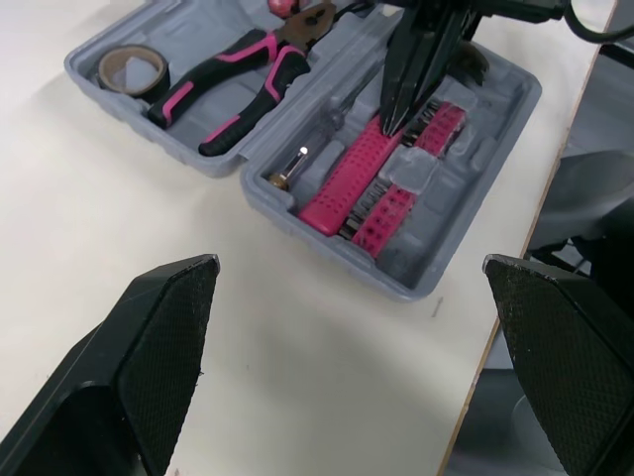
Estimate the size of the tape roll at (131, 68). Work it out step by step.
Physical size ≈ 4.4 cm
Endpoints: (100, 59), (169, 81)
Size in the image = √((169 − 100)² + (81 − 59)²) = 72 px
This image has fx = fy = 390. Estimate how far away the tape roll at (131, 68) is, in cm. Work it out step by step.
Depth = focal length × physical size ÷ size in the image = 390 × 4.4 ÷ 72 = 23.8 cm
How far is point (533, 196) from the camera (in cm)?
25.0
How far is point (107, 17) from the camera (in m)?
0.266
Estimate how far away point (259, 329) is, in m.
0.191
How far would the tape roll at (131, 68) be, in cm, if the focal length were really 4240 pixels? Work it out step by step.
Depth = focal length × physical size ÷ size in the image = 4240 × 4.4 ÷ 72 = 259.1 cm
